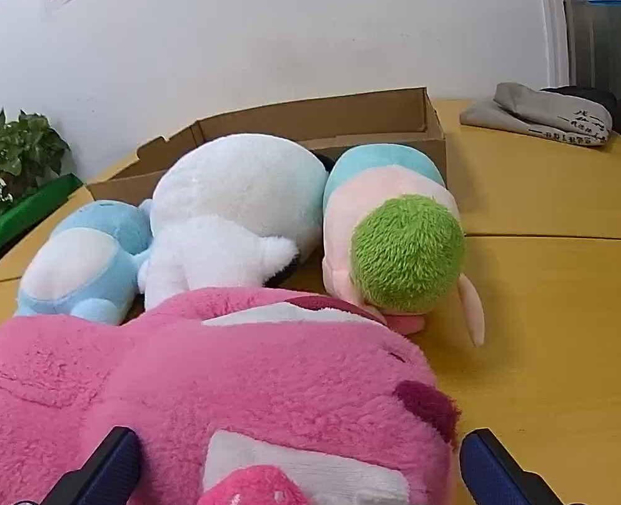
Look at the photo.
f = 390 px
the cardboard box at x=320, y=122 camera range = 671 mm.
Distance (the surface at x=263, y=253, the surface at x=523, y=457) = 215 mm.
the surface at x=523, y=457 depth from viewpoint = 163 mm.
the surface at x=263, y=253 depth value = 275 mm.
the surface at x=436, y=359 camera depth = 236 mm.
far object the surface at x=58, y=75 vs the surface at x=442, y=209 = The surface at x=58, y=75.
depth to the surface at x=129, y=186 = 411 mm.
